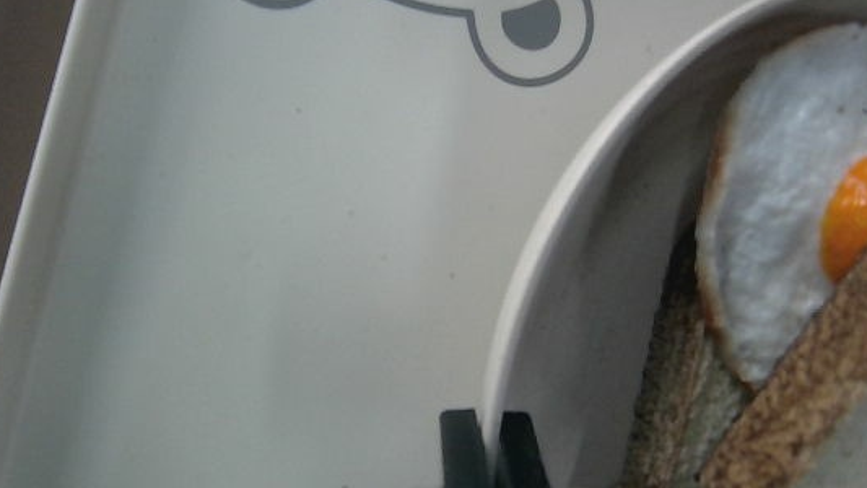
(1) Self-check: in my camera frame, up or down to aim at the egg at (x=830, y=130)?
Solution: Up.
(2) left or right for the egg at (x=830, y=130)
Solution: Right.
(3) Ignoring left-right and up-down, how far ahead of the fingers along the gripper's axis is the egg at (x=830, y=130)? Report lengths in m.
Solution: Around 0.015 m.
